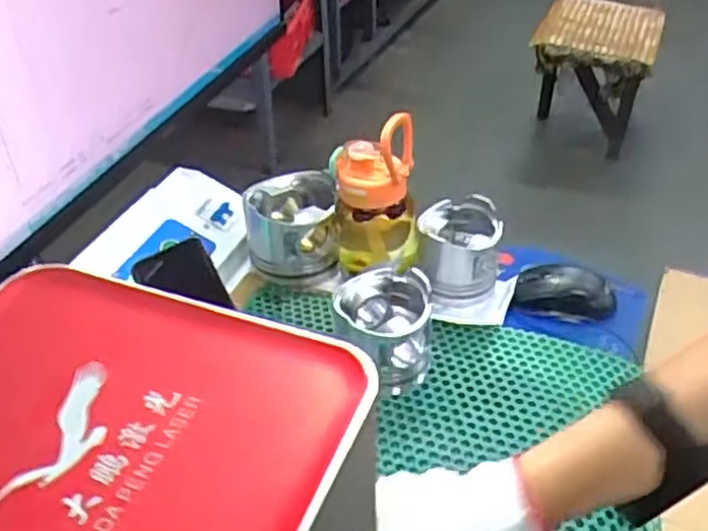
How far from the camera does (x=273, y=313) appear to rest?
2.734 ft

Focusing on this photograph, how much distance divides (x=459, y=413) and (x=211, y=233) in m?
0.39

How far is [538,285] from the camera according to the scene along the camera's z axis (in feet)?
2.72

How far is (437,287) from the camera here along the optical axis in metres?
0.83

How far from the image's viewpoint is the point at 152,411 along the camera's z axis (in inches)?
7.28

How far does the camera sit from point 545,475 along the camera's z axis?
1.346ft

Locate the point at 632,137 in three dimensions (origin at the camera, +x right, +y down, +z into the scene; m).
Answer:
(0.982, -0.452, 2.584)

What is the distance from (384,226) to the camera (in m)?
0.81

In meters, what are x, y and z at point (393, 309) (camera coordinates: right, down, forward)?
(0.041, 0.045, 0.756)

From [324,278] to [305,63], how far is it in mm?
1958

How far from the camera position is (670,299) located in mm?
1666

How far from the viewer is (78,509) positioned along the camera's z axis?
16.5cm

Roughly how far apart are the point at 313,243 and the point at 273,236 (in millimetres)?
54

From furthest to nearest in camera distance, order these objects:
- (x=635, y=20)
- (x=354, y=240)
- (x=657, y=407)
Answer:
(x=635, y=20) > (x=354, y=240) > (x=657, y=407)

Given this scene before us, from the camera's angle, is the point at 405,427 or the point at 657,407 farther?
the point at 405,427

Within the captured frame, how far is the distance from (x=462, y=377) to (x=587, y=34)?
2.19 m

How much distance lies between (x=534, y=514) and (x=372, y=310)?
1.168ft

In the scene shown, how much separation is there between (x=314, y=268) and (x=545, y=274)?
267 mm

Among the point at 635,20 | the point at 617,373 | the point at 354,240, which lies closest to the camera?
the point at 617,373

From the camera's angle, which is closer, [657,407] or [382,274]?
[657,407]

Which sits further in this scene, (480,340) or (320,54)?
(320,54)

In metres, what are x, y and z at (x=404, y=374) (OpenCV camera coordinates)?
(0.049, 0.104, 0.704)

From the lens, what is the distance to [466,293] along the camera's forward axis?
839mm
